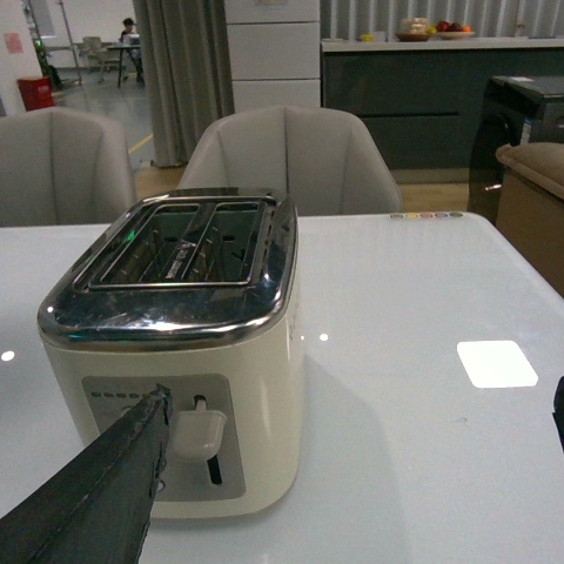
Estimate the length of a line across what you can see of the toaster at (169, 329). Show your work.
Actual size ≈ 27.1 cm
Opposite edges: (164, 194), (177, 518)
Apparent size = √((177 - 164)² + (518 - 194)²) = 324 px
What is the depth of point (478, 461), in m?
0.401
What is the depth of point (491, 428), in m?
0.431
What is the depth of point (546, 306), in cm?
60.7
